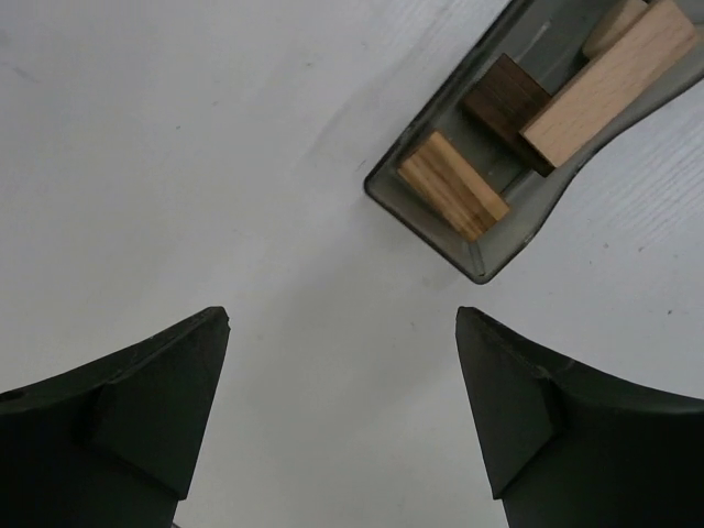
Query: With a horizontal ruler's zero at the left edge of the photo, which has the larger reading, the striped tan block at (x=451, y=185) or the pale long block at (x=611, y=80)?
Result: the pale long block
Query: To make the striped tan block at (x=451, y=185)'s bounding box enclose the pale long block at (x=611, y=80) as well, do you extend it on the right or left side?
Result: right
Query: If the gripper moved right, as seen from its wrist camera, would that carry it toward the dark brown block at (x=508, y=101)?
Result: yes
